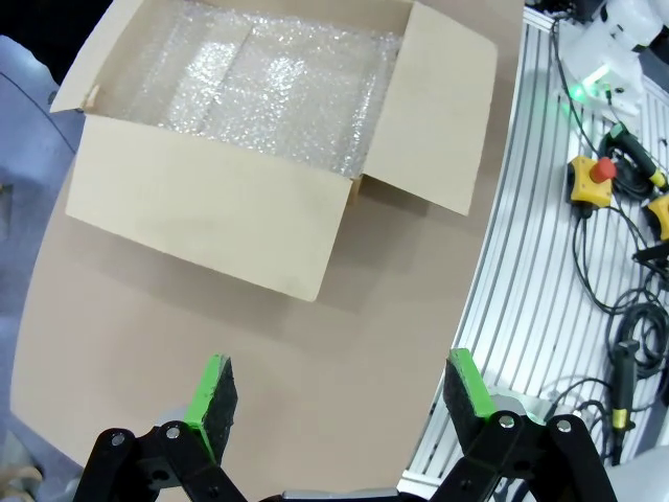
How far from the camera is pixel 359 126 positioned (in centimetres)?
45.8

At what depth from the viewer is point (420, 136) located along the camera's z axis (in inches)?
14.53

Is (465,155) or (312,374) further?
(312,374)

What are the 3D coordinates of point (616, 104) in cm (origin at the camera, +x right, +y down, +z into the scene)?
(61.5, -33.3, 61.4)

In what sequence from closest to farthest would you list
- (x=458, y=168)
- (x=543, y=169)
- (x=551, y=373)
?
(x=458, y=168) → (x=551, y=373) → (x=543, y=169)

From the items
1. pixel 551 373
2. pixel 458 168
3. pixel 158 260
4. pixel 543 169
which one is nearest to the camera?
pixel 458 168

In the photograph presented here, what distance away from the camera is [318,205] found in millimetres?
366

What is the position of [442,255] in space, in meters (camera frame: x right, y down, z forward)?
(0.133, -0.001, 0.452)

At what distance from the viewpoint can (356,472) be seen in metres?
0.417

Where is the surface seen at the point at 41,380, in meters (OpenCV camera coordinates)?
(-0.442, 0.186, 0.428)

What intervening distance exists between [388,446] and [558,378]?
0.363m

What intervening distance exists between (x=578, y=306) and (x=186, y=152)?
66.9 cm

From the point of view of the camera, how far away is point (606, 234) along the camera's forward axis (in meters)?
0.609

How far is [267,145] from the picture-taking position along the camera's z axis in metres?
0.460

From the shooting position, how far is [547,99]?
2.128 feet

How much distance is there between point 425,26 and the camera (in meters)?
0.381

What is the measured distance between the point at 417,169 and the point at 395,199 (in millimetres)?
96

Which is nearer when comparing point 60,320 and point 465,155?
point 465,155

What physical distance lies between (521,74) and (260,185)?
622 mm

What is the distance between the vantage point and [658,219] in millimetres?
598

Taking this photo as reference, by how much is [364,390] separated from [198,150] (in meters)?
0.330

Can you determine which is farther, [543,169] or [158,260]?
[543,169]

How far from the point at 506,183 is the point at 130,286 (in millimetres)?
624
